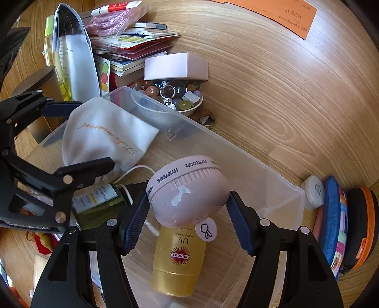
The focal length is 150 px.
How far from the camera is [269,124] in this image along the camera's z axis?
212mm

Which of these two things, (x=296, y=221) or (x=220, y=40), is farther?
(x=220, y=40)

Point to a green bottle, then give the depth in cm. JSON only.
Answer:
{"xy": [99, 201], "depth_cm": 10.6}

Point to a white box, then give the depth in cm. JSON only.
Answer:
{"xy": [175, 66], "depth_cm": 15.6}

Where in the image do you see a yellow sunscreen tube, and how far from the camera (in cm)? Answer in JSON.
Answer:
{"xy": [178, 258], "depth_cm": 10.8}

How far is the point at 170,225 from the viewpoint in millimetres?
94

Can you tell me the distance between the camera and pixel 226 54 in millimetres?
174

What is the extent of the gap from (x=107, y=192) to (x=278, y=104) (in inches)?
9.85

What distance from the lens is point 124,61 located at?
6.28 inches

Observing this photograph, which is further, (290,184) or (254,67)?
(254,67)

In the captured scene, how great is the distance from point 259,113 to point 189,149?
0.135m

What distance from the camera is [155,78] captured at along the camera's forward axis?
0.178 meters

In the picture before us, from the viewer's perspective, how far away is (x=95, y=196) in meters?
0.107

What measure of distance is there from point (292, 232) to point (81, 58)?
12.42 inches

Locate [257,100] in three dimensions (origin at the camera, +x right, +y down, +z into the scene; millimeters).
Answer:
(111, -89, 199)

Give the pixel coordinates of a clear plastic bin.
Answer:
(279,180)

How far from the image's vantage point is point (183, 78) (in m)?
0.164

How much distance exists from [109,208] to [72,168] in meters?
0.049

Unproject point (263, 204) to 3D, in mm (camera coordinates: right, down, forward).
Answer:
(98, 60, 162)

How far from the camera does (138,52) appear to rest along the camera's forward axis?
148 mm

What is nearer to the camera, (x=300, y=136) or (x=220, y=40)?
(x=220, y=40)
